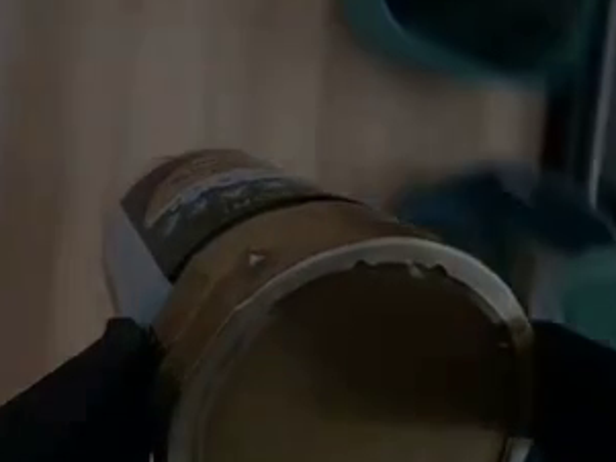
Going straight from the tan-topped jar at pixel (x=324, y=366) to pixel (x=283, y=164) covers 23.3 cm.
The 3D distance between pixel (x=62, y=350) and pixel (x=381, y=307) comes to 23.5 cm.
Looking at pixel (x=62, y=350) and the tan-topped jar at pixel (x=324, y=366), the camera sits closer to the tan-topped jar at pixel (x=324, y=366).
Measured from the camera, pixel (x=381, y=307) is 9.3 cm away.
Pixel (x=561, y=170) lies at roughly 36.7 cm from the camera.
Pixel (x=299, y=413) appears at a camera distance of 9.2 cm.
